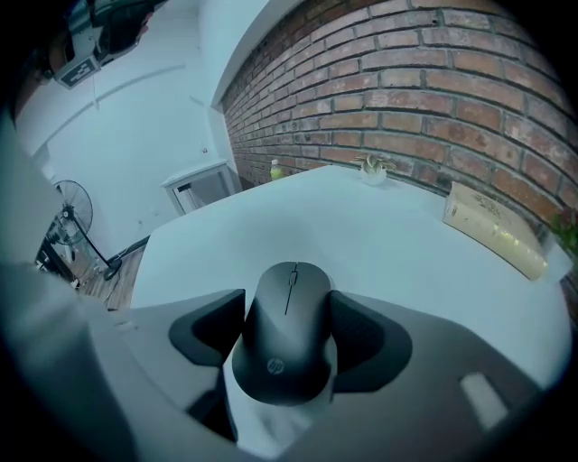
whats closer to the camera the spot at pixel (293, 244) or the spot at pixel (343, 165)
The spot at pixel (293, 244)
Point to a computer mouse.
(286, 343)
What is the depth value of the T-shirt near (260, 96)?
No T-shirt visible
